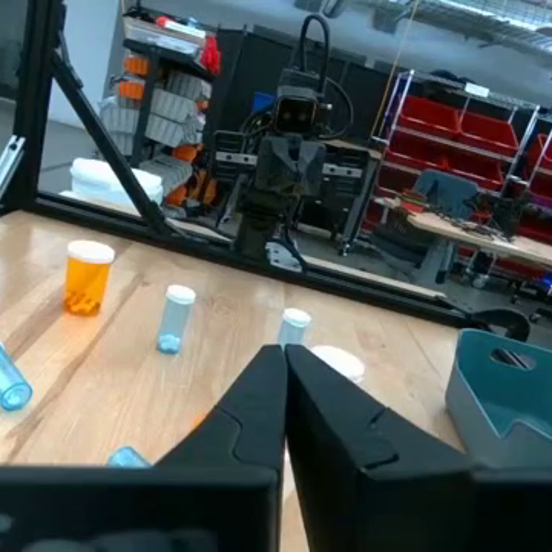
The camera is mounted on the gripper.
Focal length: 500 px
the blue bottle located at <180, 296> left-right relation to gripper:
Left
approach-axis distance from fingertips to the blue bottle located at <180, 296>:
324 millimeters
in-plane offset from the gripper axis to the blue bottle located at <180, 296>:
58 millimeters to the left and 119 millimeters down
